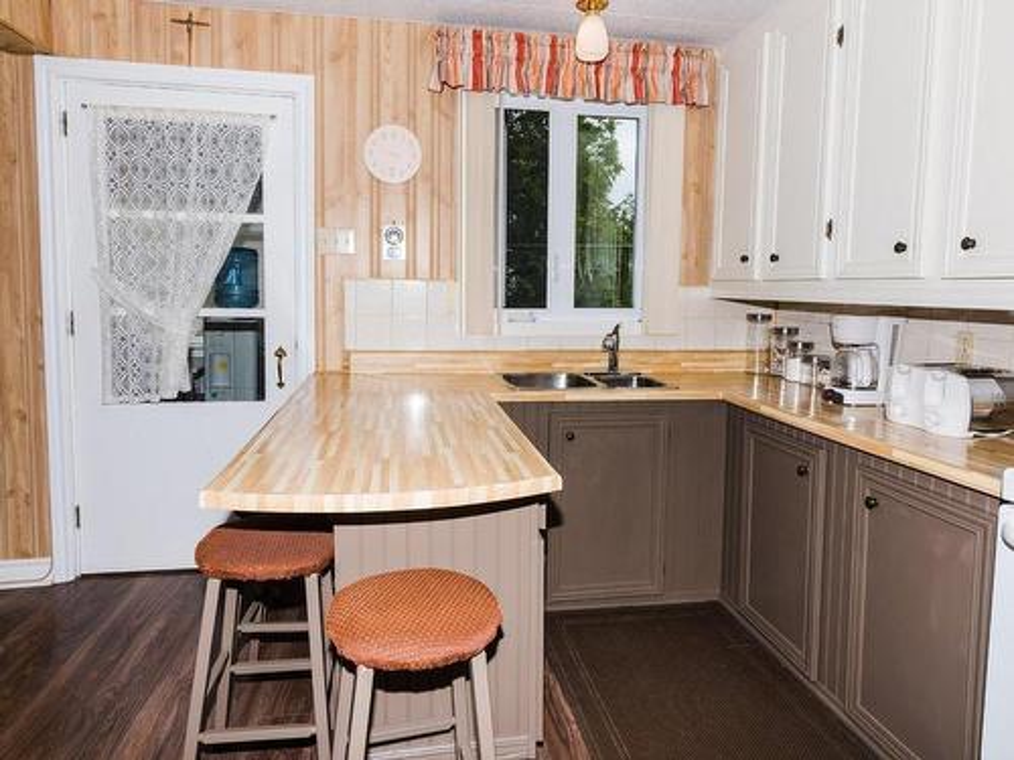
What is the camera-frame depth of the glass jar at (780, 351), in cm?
353.2
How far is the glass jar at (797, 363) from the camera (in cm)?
332.6
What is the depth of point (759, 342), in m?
3.729
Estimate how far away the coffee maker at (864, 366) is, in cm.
276.8
